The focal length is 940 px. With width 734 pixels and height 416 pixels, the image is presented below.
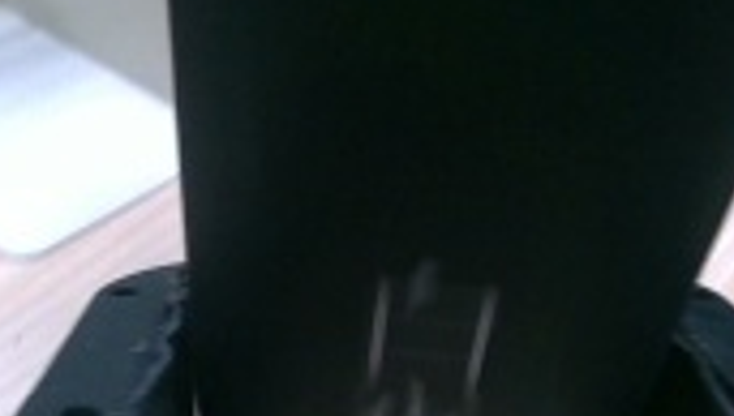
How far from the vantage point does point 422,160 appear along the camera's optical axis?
0.06 metres

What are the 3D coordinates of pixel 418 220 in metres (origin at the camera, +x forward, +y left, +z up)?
(0.060, -0.003, -0.001)

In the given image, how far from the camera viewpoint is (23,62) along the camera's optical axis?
0.33m

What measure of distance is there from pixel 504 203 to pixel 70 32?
0.31m

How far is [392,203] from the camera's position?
2.34 inches

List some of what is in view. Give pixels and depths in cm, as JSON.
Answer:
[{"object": "black book", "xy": [439, 208], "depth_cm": 5.9}]

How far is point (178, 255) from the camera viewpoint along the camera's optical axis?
26.3cm

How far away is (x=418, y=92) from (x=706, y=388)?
1.67 inches

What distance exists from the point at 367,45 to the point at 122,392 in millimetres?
37

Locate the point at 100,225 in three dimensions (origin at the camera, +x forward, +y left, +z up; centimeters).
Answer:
(27.0, 7.8, -0.5)

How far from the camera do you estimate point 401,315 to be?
6.4 cm

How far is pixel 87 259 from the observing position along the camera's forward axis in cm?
25.9

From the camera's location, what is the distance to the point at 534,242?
61mm

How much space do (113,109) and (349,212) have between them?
0.27m

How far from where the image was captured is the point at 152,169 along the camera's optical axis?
291mm
